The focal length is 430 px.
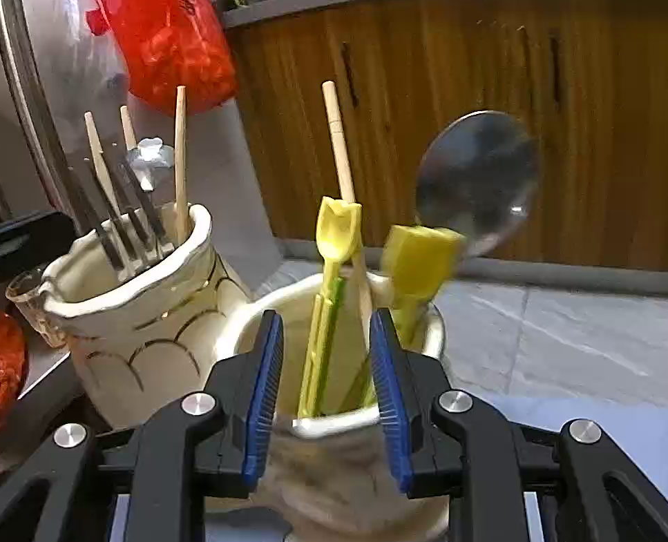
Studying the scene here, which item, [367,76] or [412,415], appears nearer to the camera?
[412,415]

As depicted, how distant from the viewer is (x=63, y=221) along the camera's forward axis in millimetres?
141

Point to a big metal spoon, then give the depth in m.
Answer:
(476, 183), 0.123 m

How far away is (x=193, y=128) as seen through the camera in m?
0.984

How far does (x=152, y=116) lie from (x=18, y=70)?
0.541 metres

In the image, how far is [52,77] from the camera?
474 mm

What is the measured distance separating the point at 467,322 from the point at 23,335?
923 millimetres

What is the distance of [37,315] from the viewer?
15.79 inches

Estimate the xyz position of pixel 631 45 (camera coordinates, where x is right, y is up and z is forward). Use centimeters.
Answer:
(58.7, 41.3, 58.6)

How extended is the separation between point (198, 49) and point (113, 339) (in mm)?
826

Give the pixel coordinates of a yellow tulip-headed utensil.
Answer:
(338, 224)

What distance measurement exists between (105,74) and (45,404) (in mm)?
530

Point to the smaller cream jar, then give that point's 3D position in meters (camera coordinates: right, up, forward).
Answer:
(363, 480), at (0.010, -0.070, 0.129)

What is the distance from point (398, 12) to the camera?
0.768m

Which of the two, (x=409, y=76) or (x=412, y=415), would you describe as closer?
(x=412, y=415)

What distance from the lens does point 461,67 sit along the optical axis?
787 millimetres

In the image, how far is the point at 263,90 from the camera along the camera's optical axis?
1035 mm

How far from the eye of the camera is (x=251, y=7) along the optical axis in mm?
878

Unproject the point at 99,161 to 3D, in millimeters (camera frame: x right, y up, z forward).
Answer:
(-111, 49, 175)

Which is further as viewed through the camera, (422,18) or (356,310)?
(422,18)
